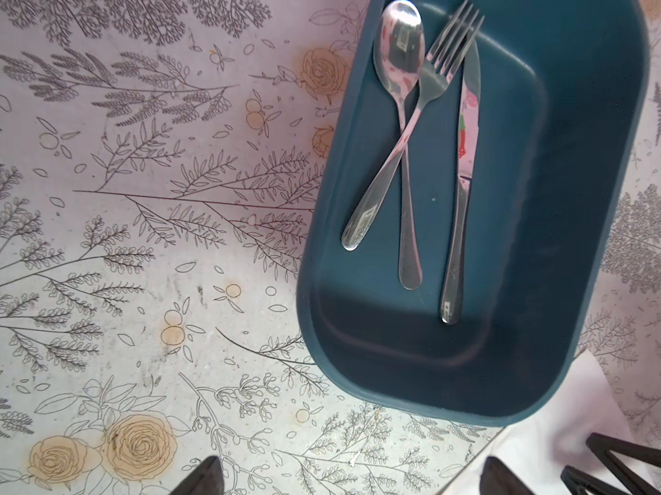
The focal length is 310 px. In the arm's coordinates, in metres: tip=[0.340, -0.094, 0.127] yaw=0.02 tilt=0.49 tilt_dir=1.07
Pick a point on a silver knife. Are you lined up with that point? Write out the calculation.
Silver knife: at (467, 123)
Where the gripper would land: (303, 366)
Error right in the picture ≈ 0.115 m
Error up in the picture ≈ 0.157 m
Picture right, in the arm's axes = (cos(yaw), sin(yaw)) = (cos(0.02), sin(0.02)) = (1.000, 0.020)
Picture up, in the arm's axes = (-sin(yaw), cos(yaw)) = (-0.020, 1.000)
Move = error right * picture right + error up * picture up = 0.115 * (1.000, 0.020) + 0.157 * (-0.020, 1.000) = (0.112, 0.159) m
Goal = tip + move = (0.340, -0.094) + (0.112, 0.159) = (0.452, 0.065) m
Length of the move = sqrt(0.112^2 + 0.159^2) = 0.194 m
Lined up (within 0.02 m)? 0.194 >= 0.02, so no
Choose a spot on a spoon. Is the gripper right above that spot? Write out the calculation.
Spoon: at (399, 45)
Where the gripper would land: (303, 366)
Error right in the picture ≈ 0.057 m
Error up in the picture ≈ 0.188 m
Picture right, in the arm's axes = (cos(yaw), sin(yaw)) = (cos(0.02), sin(0.02)) = (1.000, 0.020)
Picture up, in the arm's axes = (-sin(yaw), cos(yaw)) = (-0.020, 1.000)
Move = error right * picture right + error up * picture up = 0.057 * (1.000, 0.020) + 0.188 * (-0.020, 1.000) = (0.053, 0.189) m
Goal = tip + move = (0.340, -0.094) + (0.053, 0.189) = (0.393, 0.095) m
Length of the move = sqrt(0.053^2 + 0.189^2) = 0.196 m
Lined up (within 0.02 m)? 0.196 >= 0.02, so no
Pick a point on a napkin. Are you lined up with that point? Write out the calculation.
Napkin: at (539, 445)
Where the gripper would land: (303, 366)
Error right in the picture ≈ 0.198 m
Error up in the picture ≈ -0.076 m
Picture right, in the arm's axes = (cos(yaw), sin(yaw)) = (cos(0.02), sin(0.02)) = (1.000, 0.020)
Picture up, in the arm's axes = (-sin(yaw), cos(yaw)) = (-0.020, 1.000)
Move = error right * picture right + error up * picture up = 0.198 * (1.000, 0.020) + (-0.076) * (-0.020, 1.000) = (0.200, -0.072) m
Goal = tip + move = (0.340, -0.094) + (0.200, -0.072) = (0.540, -0.166) m
Length of the move = sqrt(0.200^2 + (-0.072)^2) = 0.213 m
Lined up (within 0.02 m)? 0.213 >= 0.02, so no
